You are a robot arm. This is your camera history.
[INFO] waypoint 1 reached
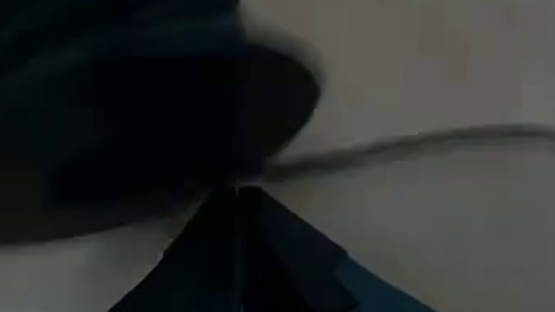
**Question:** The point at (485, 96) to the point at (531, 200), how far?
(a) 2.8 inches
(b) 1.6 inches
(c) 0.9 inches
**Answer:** c

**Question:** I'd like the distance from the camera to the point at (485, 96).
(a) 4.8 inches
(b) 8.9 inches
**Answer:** a

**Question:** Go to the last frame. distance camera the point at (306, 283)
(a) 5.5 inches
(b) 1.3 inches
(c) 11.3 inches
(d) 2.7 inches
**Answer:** d

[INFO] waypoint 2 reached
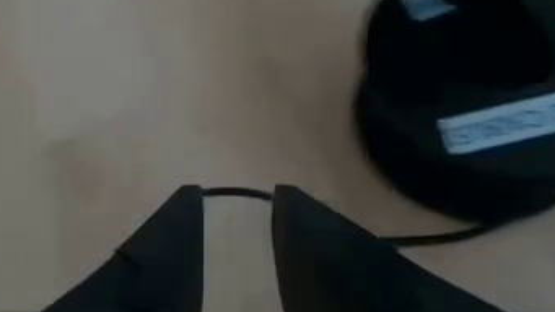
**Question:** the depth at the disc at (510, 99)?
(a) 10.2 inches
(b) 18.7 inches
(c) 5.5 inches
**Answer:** c

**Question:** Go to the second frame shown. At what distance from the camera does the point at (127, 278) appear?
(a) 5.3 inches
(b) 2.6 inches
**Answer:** b

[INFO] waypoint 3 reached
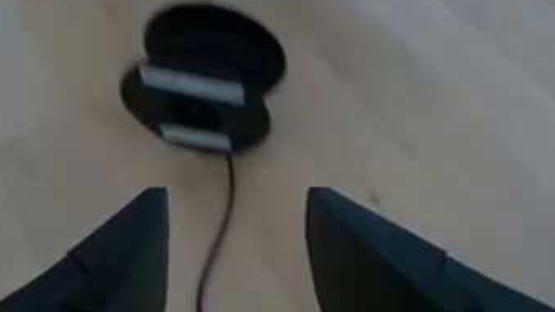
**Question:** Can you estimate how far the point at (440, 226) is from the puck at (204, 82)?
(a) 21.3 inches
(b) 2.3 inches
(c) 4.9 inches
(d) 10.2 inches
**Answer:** c

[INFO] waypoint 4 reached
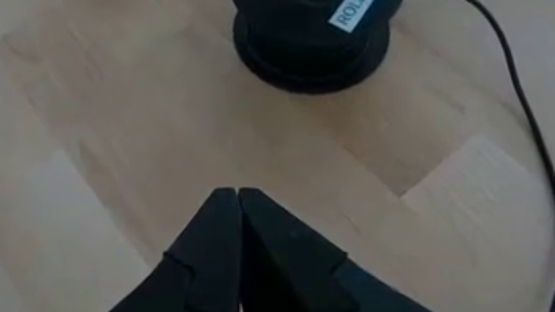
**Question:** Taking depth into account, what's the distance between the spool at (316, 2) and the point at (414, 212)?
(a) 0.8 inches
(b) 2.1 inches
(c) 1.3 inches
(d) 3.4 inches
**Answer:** d

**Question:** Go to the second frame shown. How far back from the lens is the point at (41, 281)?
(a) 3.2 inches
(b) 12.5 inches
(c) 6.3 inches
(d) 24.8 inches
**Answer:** c

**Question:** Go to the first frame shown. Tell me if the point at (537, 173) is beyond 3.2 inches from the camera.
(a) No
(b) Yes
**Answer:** b

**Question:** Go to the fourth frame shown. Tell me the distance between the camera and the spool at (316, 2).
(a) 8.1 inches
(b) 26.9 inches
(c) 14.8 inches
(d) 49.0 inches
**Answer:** a

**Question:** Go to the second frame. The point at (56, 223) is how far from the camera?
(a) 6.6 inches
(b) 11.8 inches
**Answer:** a

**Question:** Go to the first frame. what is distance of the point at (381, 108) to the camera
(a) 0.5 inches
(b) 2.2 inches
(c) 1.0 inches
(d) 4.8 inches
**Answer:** d

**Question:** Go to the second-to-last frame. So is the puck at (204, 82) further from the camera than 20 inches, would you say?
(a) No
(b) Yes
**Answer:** a

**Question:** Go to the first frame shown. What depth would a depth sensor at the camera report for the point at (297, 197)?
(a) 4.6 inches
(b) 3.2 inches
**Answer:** a

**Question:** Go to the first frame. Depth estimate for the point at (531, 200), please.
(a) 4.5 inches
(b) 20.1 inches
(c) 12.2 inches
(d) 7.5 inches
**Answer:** a

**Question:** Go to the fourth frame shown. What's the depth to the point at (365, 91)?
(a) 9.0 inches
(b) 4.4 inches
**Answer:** a

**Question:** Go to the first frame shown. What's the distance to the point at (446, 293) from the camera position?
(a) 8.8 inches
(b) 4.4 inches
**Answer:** b

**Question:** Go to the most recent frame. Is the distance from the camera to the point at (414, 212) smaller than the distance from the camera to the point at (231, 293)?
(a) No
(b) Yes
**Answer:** a

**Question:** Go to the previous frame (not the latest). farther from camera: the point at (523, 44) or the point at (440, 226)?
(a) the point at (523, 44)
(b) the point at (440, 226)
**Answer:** a

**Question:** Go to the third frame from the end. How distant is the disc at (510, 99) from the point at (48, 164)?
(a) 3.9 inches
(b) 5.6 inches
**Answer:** b

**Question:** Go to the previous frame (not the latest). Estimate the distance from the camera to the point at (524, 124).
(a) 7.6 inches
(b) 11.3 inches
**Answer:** b

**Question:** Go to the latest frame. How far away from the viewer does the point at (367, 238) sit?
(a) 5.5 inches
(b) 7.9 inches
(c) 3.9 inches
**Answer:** b

